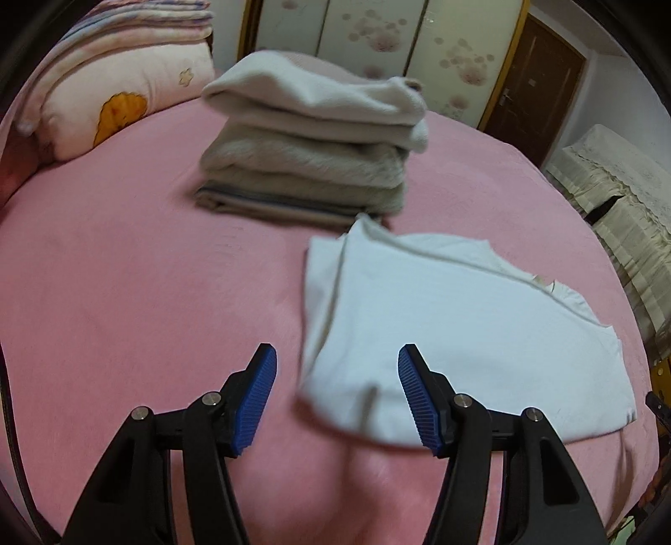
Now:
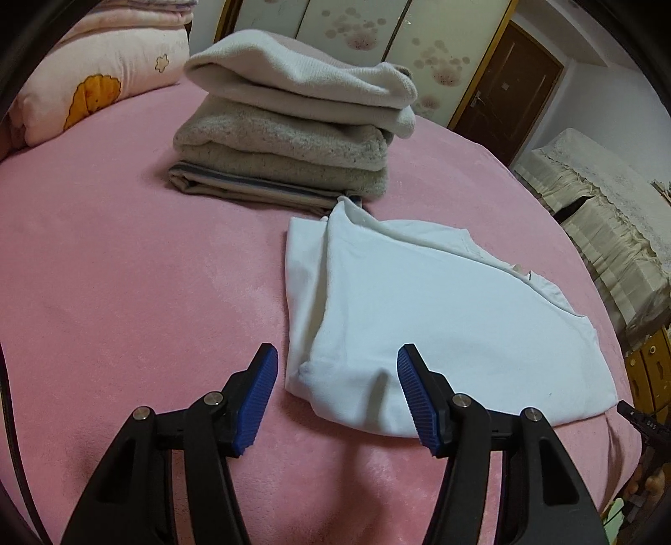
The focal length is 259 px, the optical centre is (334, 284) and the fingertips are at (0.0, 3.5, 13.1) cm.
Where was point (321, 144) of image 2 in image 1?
[338, 165]
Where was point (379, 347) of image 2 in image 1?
[383, 361]
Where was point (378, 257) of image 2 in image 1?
[394, 274]
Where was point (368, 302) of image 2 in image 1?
[380, 318]
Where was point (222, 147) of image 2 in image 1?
[245, 170]
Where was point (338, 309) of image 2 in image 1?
[344, 325]
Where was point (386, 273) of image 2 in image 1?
[401, 290]
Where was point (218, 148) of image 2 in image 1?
[241, 171]
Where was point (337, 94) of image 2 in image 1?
[349, 115]
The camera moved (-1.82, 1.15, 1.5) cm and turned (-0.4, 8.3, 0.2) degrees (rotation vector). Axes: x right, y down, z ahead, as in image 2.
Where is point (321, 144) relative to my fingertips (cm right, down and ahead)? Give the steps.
Match in image 1: (338, 165)
Lens distortion: too large to triangulate
Estimated depth ≈ 20.7 cm
Right of the camera ≈ -1.1 cm
Down from the camera ≈ -12.6 cm
Offset = (right, down, depth) − fingertips = (-1.1, -12.6, 20.7) − (0.0, 3.5, 13.1) = (-1.1, -16.1, 7.6) cm
Would closing now pinch that exact spot? no
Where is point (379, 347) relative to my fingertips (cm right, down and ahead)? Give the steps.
Match in image 1: (383, 361)
Lens distortion: small
Corrected for the turn = (383, 361) rotated by (0.4, -8.3, -0.2) degrees = (345, 358)
Disparity in x = 345 − 379 = -34 px
Pixels from centre = 345 − 334 = 11 px
Depth = (focal length × move right − pixels from centre × move ahead) ÷ disparity = (259 × (-1.82) − 11 × 1.5) ÷ (-34) = (-471.38 − 16.5) ÷ (-34) = -487.88 ÷ (-34) = 14.3 cm
Right of the camera = (x − centre x) × depth ÷ focal length = (379 − 334) × 14.3 ÷ 259 = 2.5 cm
Down from the camera = (y − centre y) × depth ÷ focal length = (347 − 284) × 14.3 ÷ 259 = 3.5 cm
Offset = (right, down, depth) − fingertips = (2.5, 3.5, 14.3) − (0.0, 3.5, 13.1) = (2.5, 0.0, 1.2) cm
Would closing now pinch that exact spot? maybe
